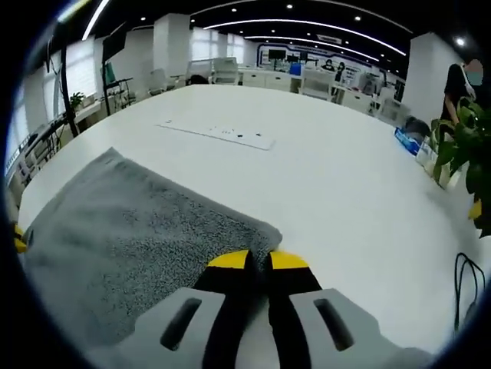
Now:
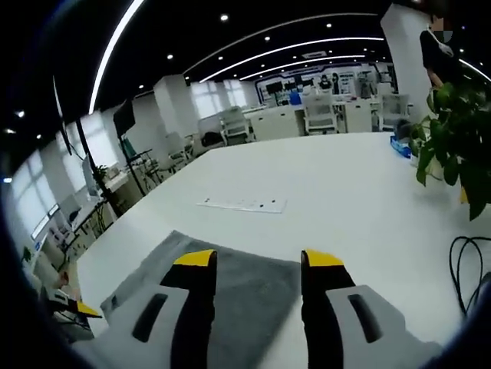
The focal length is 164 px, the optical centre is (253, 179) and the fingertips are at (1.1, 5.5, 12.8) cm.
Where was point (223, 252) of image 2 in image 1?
[157, 184]
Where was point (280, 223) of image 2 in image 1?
[263, 162]
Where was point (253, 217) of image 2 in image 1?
[224, 146]
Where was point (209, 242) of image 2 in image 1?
[146, 167]
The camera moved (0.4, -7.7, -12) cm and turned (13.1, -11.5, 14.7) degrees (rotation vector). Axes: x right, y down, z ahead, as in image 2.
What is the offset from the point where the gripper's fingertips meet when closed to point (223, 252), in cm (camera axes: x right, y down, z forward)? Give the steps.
Same point in image 1: (157, 184)
Lens distortion: too large to triangulate
Depth ~ 30.6 cm
Right of the camera ~ -6.2 cm
Down from the camera ~ 14.9 cm
From the fingertips = (right, down, depth) - fingertips = (-6.2, 14.9, 30.6) - (1.1, 5.5, 12.8) = (-7.3, 9.4, 17.8) cm
Between the fingers? no
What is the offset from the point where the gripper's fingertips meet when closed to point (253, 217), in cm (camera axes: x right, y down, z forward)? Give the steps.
Same point in image 1: (224, 146)
Lens distortion: small
Without the rotation = (224, 146) rotated by (-13.1, 11.5, -14.7) degrees = (255, 188)
Shift in y = 188 - 217 = -29 px
Pixels from centre = 188 - 179 = 9 px
Depth = (focal length * move down - pixels from centre * move ahead) / shift = (164 * (-7.7) - 9 * (-12)) / (-29) = (-1262.8 - (-108)) / (-29) = -1154.8 / (-29) = 39.8 cm
Right of the camera = (x - centre x) * depth / focal length = (253 - 253) * 39.8 / 164 = 0.0 cm
Down from the camera = (y - centre y) * depth / focal length = (217 - 179) * 39.8 / 164 = 9.2 cm
From the fingertips = (right, down, depth) - fingertips = (0.0, 9.2, 39.8) - (1.1, 5.5, 12.8) = (-1.1, 3.7, 27.0) cm
Between the fingers? no
